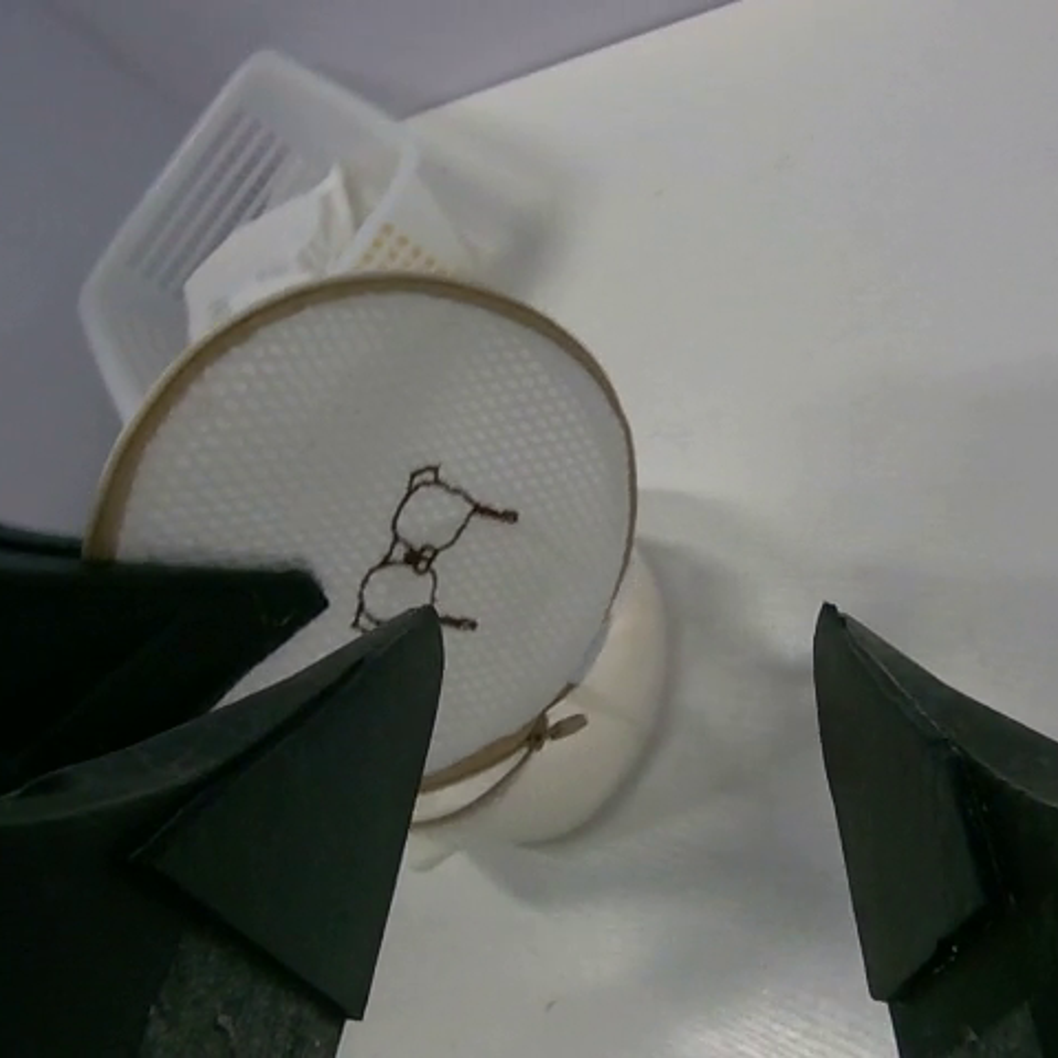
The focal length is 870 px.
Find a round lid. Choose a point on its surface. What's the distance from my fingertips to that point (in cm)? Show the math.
Where the fingertips would meet: at (623, 632), depth ≈ 14.9 cm
Round lid: at (408, 439), depth ≈ 24.6 cm
Ahead = object depth − fingertip depth = 24.6 − 14.9 = 9.7 cm
Right of the fingertips ≈ -6.5 cm
Down from the fingertips ≈ -4.3 cm
Distance = √(ahead² + right² + down²) = √(9.7² + (-6.5)² + (-4.3)²) = 12.4 cm
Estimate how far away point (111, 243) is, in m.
0.715
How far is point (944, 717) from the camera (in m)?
0.096
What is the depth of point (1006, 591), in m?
0.336
